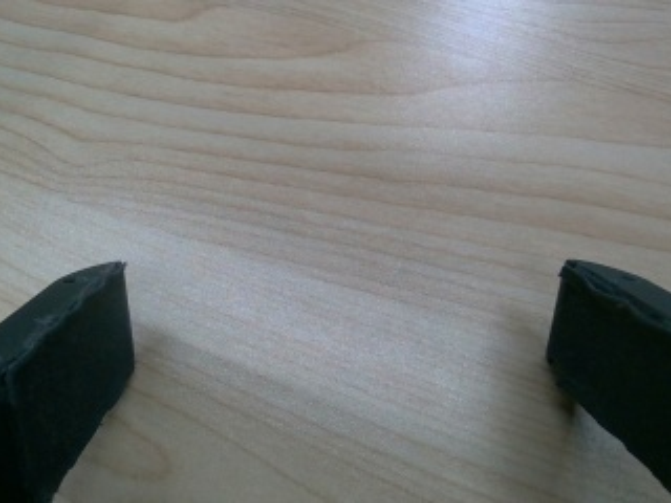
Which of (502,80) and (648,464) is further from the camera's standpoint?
(502,80)

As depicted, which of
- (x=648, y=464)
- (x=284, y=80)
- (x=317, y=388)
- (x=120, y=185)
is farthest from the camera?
(x=284, y=80)

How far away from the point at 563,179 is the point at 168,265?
103mm

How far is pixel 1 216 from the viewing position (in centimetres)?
10.9

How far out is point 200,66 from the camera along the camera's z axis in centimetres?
13.7

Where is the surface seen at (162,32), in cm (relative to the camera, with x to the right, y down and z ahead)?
(-5.6, -7.1, 14.4)

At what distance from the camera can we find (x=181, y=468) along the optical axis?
8.6 centimetres

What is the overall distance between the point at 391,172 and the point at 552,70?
2.58 inches

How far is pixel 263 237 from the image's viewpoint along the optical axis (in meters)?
0.11

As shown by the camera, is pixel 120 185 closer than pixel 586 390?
No

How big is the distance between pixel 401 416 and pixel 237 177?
2.77 inches

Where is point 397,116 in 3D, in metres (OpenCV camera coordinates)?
(0.017, -0.039, 0.131)

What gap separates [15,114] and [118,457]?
0.10m

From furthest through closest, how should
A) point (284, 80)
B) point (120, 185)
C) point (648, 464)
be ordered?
point (284, 80) → point (120, 185) → point (648, 464)

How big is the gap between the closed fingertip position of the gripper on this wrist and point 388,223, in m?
0.02

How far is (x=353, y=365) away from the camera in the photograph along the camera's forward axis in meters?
0.10

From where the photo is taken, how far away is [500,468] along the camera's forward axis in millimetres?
90

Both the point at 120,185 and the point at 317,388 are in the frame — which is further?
the point at 120,185

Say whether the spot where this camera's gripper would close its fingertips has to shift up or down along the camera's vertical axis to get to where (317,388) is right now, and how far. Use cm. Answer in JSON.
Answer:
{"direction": "down", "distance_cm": 2.2}

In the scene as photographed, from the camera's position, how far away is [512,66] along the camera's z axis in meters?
0.14

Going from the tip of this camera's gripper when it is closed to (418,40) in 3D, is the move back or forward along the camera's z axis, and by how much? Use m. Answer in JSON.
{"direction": "forward", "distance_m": 0.034}

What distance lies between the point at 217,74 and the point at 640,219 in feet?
0.40

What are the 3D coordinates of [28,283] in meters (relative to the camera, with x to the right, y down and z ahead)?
(-0.072, 0.008, 0.101)

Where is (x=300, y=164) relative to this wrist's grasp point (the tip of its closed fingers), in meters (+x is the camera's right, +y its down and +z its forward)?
(-0.010, -0.030, 0.009)

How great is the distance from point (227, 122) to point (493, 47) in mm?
87

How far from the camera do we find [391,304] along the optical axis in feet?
0.34

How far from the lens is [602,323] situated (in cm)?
7.6
